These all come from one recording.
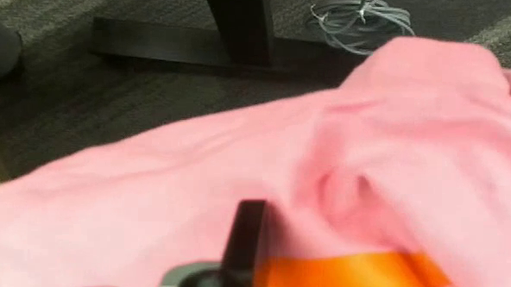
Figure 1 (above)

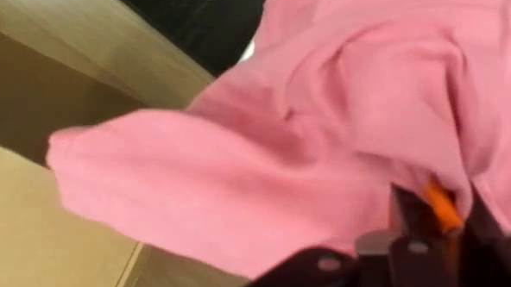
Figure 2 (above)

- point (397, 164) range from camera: 0.15m
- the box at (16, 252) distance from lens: 0.46m
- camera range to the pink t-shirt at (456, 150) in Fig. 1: 0.15m
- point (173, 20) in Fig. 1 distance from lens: 1.33m
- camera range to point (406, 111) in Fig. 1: 0.16m
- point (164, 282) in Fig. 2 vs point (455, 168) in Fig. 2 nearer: point (455, 168) in Fig. 2
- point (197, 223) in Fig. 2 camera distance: 0.16m
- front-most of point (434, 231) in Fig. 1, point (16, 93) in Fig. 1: point (434, 231) in Fig. 1
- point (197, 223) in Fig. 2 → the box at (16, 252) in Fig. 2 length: 0.34m
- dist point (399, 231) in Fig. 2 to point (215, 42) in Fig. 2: 1.31m
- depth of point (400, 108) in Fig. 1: 0.16m
